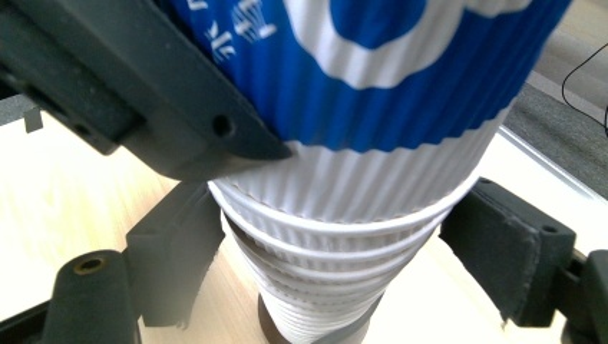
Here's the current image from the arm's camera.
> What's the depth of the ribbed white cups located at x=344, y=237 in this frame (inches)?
2.3 in.
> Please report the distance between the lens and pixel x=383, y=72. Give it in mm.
35 mm.
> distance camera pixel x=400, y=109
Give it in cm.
4.0 cm.
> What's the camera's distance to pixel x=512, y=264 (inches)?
2.8 in.
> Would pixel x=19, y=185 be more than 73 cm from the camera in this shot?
No.
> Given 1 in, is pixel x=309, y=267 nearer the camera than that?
No.
